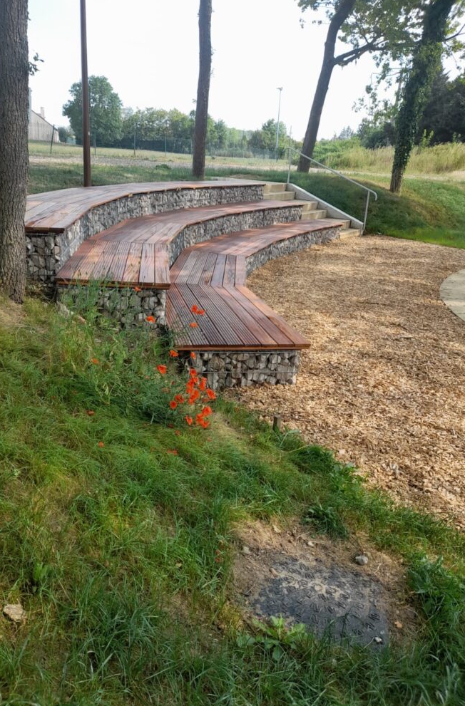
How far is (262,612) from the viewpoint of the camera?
1.90 m

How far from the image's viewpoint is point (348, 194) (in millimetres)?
12609

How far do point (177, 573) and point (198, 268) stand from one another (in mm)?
4067

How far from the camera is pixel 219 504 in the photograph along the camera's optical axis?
2.27 m

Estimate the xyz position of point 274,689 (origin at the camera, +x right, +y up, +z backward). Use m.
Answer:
(0.13, -1.00, -1.60)

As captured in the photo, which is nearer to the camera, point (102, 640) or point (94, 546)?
point (102, 640)

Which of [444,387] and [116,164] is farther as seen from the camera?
[116,164]

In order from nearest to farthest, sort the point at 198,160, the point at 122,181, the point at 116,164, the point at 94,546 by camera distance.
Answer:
1. the point at 94,546
2. the point at 122,181
3. the point at 198,160
4. the point at 116,164

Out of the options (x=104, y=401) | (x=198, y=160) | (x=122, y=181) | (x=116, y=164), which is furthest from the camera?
(x=116, y=164)

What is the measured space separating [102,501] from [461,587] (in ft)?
4.72

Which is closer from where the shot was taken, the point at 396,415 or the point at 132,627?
the point at 132,627

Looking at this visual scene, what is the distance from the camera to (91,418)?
102 inches

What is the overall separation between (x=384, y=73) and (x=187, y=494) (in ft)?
50.3

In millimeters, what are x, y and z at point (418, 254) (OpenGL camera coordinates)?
(3470, 1839, -9995)

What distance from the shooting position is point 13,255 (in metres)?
3.54

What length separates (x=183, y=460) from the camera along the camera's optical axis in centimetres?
255

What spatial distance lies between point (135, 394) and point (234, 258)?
11.6 feet

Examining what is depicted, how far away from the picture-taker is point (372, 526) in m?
2.51

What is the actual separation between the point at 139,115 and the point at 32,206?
53.7m

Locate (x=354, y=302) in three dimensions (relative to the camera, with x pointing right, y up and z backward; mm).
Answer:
(1474, 614, -6487)

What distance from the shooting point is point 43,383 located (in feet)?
8.83

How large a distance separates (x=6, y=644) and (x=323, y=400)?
8.95 ft

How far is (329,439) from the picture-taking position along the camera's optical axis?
333 centimetres
